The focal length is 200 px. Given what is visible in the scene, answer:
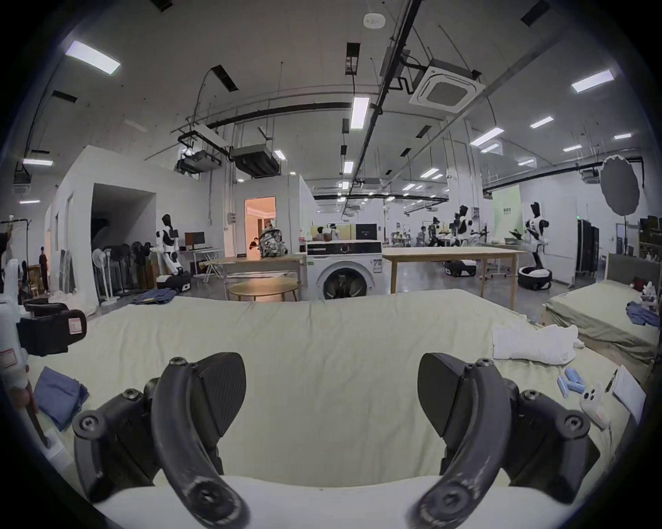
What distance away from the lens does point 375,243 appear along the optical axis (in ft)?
4.881

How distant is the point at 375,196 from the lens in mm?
7838

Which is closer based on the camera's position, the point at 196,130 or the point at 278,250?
the point at 278,250

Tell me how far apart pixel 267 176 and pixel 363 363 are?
6.960m

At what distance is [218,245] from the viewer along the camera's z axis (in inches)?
219.86

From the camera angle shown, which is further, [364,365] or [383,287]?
[383,287]

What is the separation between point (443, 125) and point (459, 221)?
15.071 feet

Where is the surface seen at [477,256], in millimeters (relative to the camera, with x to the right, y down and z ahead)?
(1341, -75, 1469)

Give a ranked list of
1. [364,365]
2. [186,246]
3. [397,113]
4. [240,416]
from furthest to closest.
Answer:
1. [397,113]
2. [186,246]
3. [364,365]
4. [240,416]

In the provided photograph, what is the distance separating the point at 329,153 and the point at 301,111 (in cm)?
314.9

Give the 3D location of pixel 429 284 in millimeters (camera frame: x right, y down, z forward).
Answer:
(1935, 394, 3535)

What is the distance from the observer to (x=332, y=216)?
848.2cm

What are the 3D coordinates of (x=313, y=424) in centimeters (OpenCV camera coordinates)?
(-3.1, 28.8, 27.7)

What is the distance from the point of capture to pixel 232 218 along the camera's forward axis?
6085 millimetres

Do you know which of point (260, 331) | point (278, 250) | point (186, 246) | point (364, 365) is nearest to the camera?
point (364, 365)

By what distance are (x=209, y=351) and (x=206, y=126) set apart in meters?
4.527

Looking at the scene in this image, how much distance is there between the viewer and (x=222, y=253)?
5601 millimetres

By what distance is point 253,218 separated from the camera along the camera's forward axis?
23.099 feet

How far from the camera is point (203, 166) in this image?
4.764 metres

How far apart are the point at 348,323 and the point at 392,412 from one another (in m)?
0.410

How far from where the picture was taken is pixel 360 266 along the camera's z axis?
149.5 cm

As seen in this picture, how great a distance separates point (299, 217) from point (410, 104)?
210.59 inches
